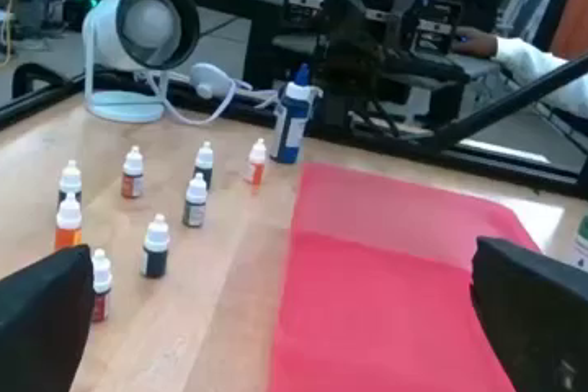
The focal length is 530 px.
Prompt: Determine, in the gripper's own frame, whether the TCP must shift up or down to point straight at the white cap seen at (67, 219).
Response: down

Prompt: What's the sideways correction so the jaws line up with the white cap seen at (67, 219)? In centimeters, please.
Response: left by 12.8 centimeters

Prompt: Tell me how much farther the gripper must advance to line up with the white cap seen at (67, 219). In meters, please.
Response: 0.248 meters

